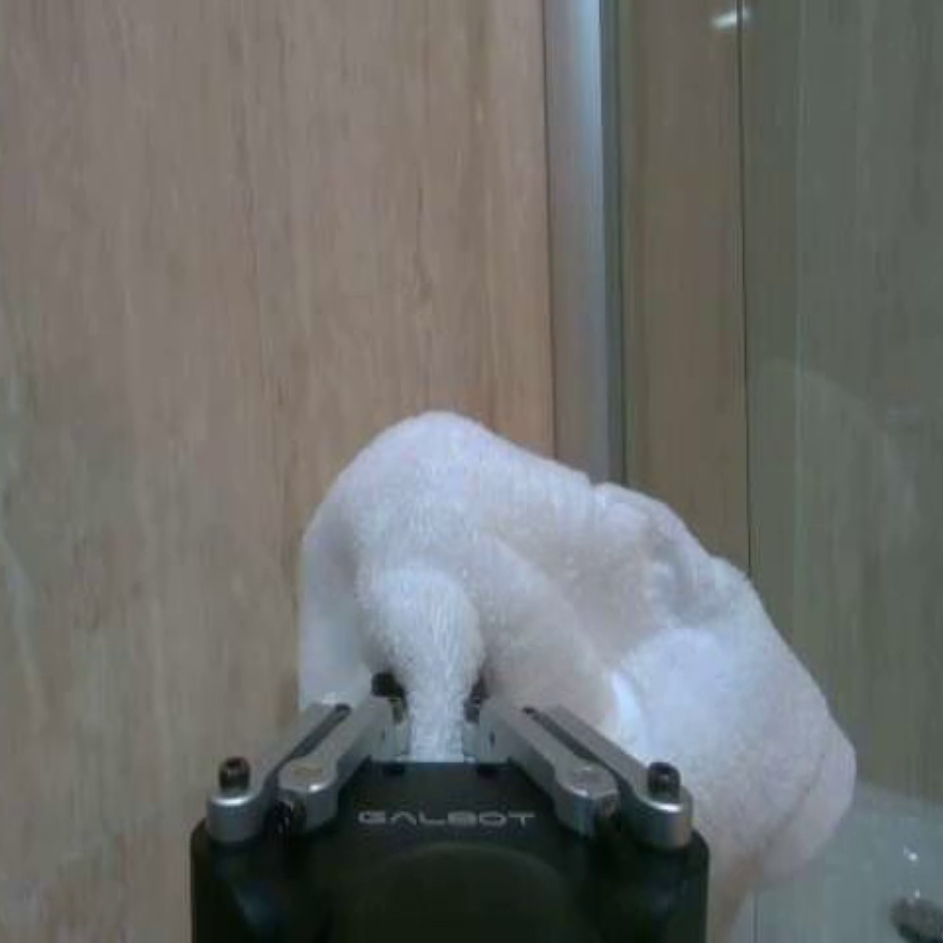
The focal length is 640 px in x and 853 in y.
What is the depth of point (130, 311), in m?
0.240
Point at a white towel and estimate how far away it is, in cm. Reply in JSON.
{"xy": [466, 558], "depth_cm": 19.7}
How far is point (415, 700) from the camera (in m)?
0.173
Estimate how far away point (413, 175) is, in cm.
34.5
